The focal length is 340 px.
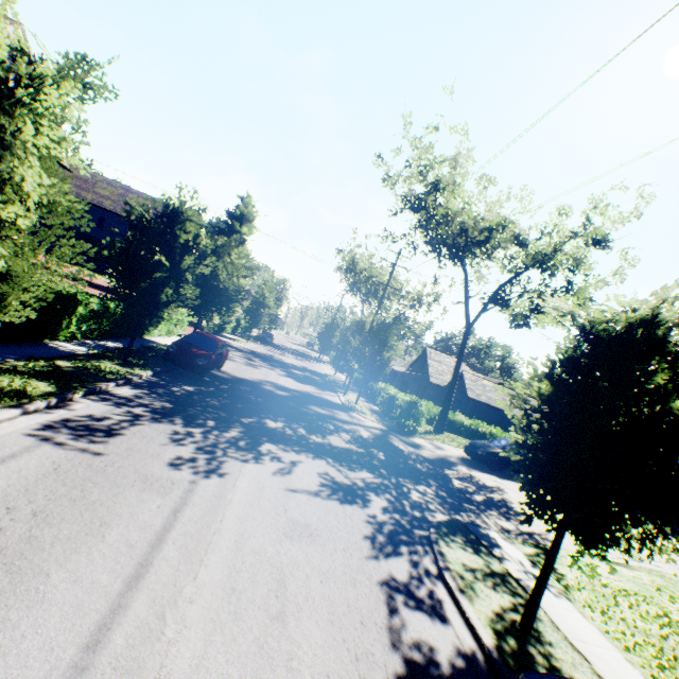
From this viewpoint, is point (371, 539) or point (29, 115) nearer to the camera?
point (29, 115)

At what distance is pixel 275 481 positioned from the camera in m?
7.95

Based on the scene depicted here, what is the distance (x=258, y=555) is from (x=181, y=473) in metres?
2.48

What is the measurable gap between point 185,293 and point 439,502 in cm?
1121

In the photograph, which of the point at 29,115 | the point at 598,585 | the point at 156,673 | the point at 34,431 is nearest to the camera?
the point at 156,673

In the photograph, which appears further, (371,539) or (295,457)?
(295,457)

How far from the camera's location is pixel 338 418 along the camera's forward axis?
17406 millimetres

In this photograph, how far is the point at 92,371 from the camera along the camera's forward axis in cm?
1020

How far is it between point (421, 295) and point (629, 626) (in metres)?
35.4

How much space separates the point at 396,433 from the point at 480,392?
60.0 ft

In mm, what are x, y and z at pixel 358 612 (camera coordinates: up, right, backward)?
(-3967, 270, -4930)

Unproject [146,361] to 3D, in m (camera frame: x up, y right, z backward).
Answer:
(-0.88, -7.81, -13.77)

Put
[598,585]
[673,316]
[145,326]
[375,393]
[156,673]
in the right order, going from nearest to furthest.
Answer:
[156,673] → [673,316] → [598,585] → [145,326] → [375,393]

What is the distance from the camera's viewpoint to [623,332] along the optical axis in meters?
5.69

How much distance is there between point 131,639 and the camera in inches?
134

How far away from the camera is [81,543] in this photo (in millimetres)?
4289

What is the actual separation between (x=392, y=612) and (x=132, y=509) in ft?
14.1

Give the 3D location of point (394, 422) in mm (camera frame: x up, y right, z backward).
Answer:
(-5477, 3593, -22328)

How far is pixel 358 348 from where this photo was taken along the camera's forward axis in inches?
920

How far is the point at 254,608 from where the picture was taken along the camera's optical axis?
432 cm

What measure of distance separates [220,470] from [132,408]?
132 inches

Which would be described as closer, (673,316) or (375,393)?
(673,316)

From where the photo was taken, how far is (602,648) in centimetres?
618
